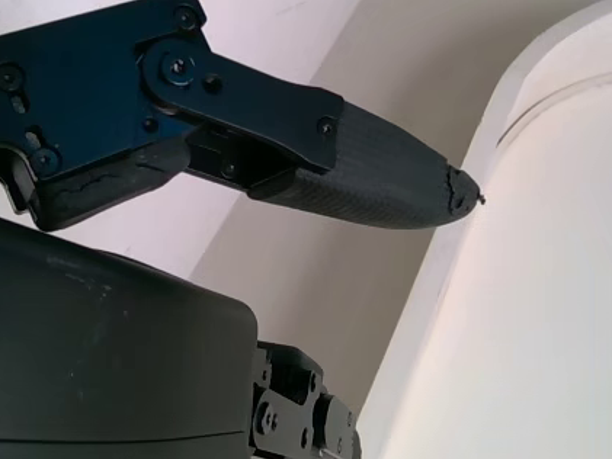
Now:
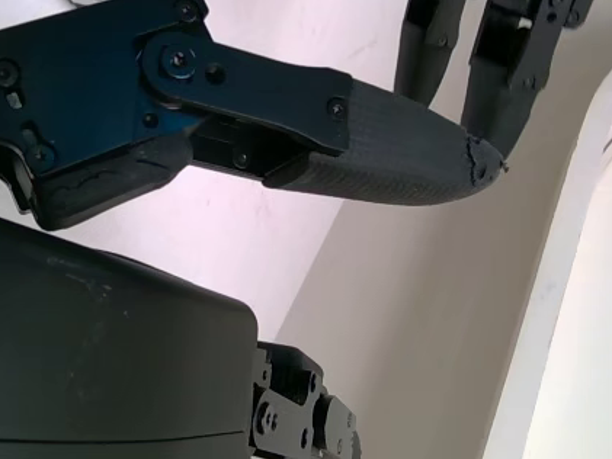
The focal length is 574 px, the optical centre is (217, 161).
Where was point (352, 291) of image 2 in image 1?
[268, 247]
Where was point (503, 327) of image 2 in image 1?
[403, 287]
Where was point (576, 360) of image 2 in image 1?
[461, 317]
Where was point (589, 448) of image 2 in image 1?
[463, 392]
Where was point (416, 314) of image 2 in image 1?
[325, 272]
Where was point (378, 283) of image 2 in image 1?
[293, 242]
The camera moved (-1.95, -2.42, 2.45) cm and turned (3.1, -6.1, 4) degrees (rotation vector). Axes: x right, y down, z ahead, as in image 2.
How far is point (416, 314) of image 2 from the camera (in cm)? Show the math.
Same point in image 1: (325, 272)
Lens distortion: small
With the camera's turn undone = (325, 272) rotated by (-3.1, 6.1, -4) degrees = (400, 298)
Shift in x = 400 - 416 = -16 px
Pixels from centre = 400 - 217 = 183 px
Depth = (focal length * move right - pixels from centre * move ahead) / shift = (574 * (-1.95) - 183 * 2.45) / (-16) = (-1119.3 - 448.35) / (-16) = -1567.65 / (-16) = 98.0 cm
